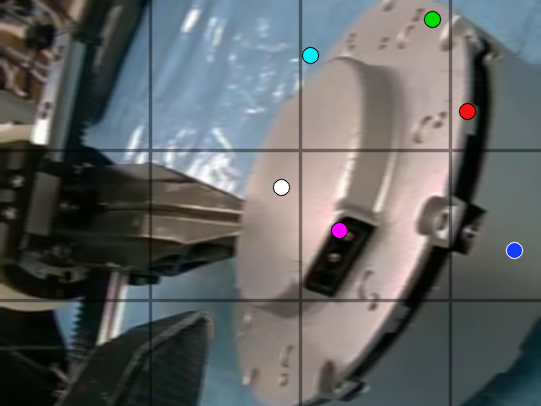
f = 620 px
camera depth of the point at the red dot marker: 3.6 inches
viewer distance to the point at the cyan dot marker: 10.5 inches
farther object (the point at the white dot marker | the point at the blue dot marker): The point at the white dot marker
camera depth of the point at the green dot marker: 4.4 inches
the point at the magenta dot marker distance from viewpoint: 4.0 inches
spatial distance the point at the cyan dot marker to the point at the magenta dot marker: 7.0 inches
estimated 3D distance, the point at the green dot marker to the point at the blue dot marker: 1.8 inches
